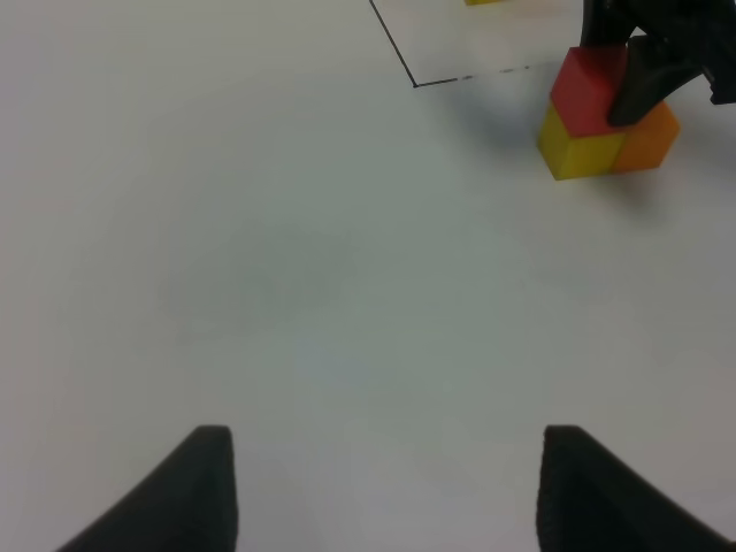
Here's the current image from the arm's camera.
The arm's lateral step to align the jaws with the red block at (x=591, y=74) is 13.0cm right.
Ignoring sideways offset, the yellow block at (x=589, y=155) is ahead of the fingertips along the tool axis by 35.3cm.
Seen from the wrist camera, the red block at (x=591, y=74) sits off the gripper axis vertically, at 2.4cm up.
